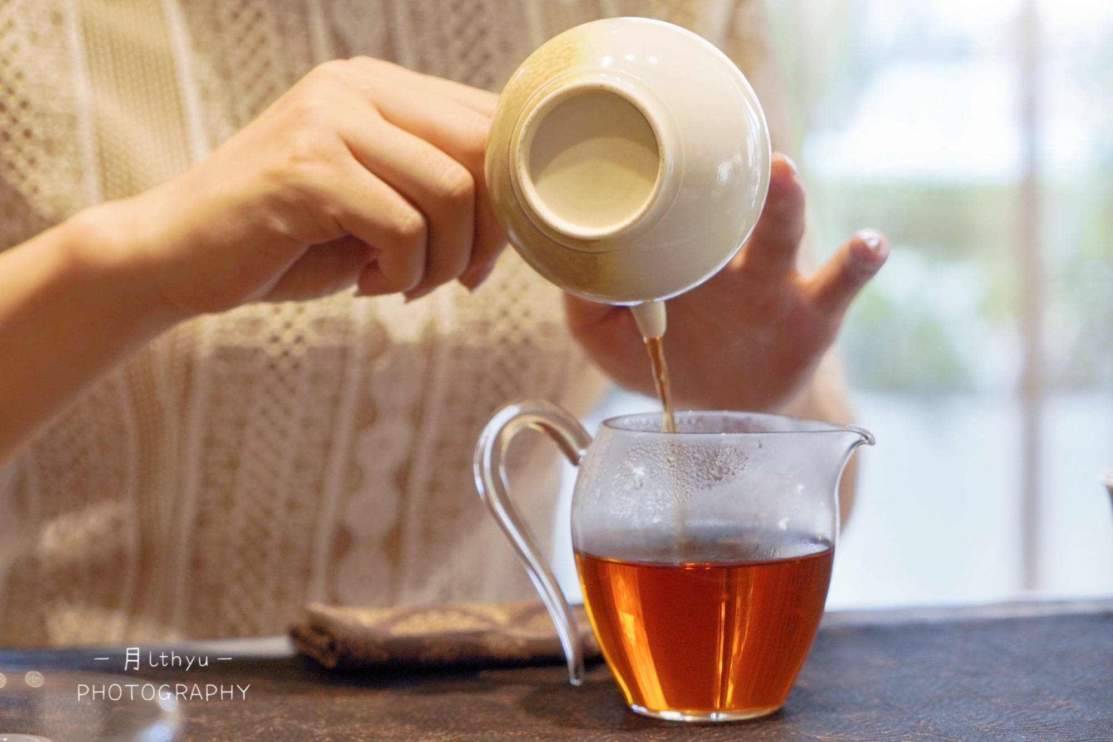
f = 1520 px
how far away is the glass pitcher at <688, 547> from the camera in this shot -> 41.5 centimeters or so.
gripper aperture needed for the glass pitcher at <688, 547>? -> Somewhere near 10.6 centimeters.
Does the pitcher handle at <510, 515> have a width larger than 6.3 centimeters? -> No.
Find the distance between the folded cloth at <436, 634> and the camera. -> I'd estimate 46.3 centimeters.
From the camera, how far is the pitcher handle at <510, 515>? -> Approximately 45.7 centimeters.
